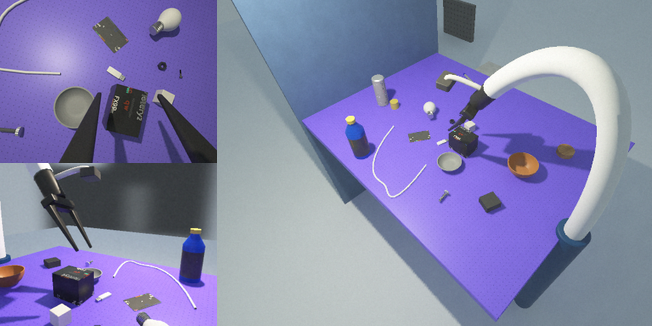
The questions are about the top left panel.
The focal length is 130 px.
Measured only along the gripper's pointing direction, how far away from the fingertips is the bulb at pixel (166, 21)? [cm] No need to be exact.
Depth-wise, along the approach, the bulb at pixel (166, 21) lies in front of the fingers by 19 cm.
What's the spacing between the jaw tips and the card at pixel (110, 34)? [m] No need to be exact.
The card at pixel (110, 34) lies roughly 0.20 m from the fingertips.
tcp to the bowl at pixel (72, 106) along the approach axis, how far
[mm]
The forward distance from the fingertips along the gripper's pointing direction to the bowl at pixel (72, 106) is 76 mm.
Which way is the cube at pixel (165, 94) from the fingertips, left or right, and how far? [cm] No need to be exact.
Laterally, the cube at pixel (165, 94) lies away from the gripper tips by 10 cm right.
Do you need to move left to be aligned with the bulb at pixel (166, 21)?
no
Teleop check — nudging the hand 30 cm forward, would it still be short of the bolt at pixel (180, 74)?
no
